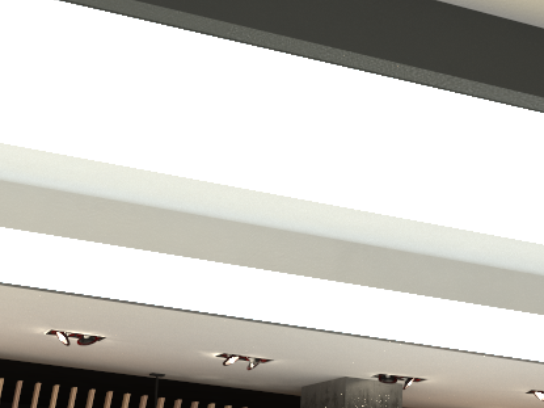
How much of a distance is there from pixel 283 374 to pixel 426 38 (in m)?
8.68

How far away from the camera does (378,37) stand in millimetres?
3444

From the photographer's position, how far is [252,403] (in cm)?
1570

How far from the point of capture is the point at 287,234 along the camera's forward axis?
6.37 meters

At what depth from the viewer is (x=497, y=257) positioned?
6.60 m

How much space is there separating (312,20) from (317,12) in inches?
1.3

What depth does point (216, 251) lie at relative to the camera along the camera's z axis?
6.20 metres

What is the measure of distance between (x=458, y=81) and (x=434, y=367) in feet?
24.5

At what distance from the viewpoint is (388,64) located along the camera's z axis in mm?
3467

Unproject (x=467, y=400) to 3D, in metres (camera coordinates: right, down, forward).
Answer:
(2.11, 2.11, 12.80)

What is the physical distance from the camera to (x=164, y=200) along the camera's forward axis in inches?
235

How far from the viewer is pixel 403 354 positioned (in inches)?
400

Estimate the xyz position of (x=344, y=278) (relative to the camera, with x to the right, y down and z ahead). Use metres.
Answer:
(0.40, 0.41, 6.44)

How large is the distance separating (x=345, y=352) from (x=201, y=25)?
724 centimetres

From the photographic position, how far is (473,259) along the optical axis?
667cm

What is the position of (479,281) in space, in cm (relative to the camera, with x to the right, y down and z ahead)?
(120, 44, 676)

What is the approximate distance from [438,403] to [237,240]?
7.51m
